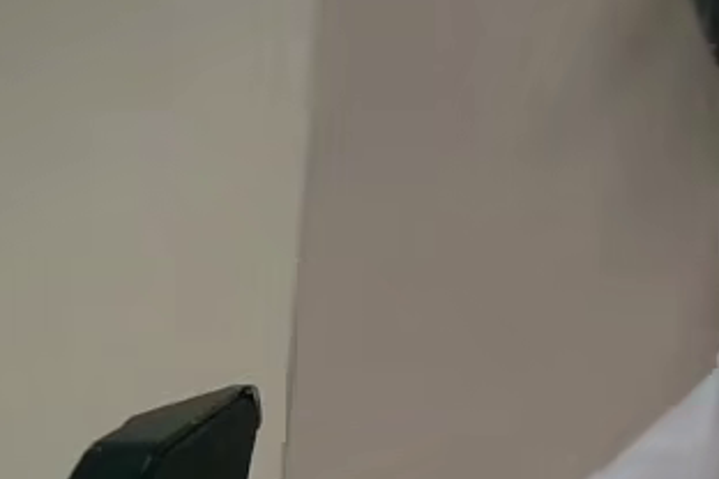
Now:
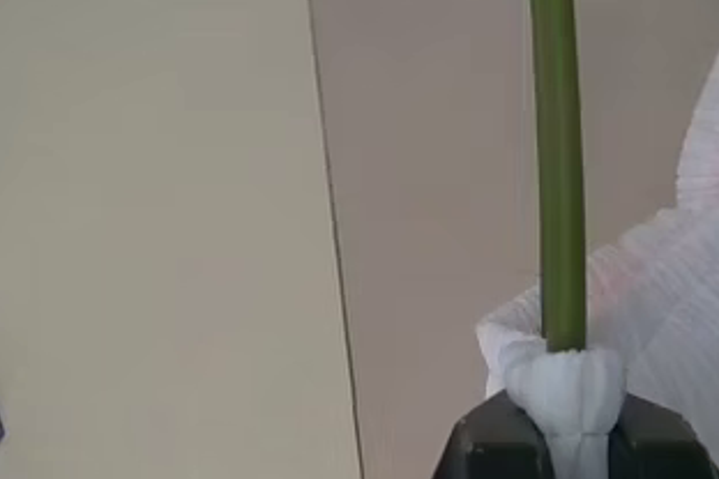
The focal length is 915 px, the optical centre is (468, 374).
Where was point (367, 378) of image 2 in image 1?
[303, 449]
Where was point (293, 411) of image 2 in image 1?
hidden
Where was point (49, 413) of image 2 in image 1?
[11, 454]
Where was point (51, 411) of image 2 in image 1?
[14, 452]
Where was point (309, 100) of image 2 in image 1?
[298, 210]
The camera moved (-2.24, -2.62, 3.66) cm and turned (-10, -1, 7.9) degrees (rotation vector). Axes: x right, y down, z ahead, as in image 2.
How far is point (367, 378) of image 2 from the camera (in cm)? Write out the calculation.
In image 1: (303, 449)
Lens distortion: small
Corrected for the turn = (303, 449) rotated by (10, 1, -7.9) degrees = (320, 310)
Parallax in y = 310 - 378 = -68 px
Pixels from centre = 310 - 374 = -64 px
Depth = (focal length * move down - pixels from centre * move ahead) / parallax = (915 * (-2.62) - (-64) * 3.66) / (-68) = (-2397.3 - (-234.24)) / (-68) = -2163.06 / (-68) = 31.8 cm
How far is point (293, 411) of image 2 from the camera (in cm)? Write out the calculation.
In image 1: hidden, so can't triangulate
Depth ~ 33.7 cm
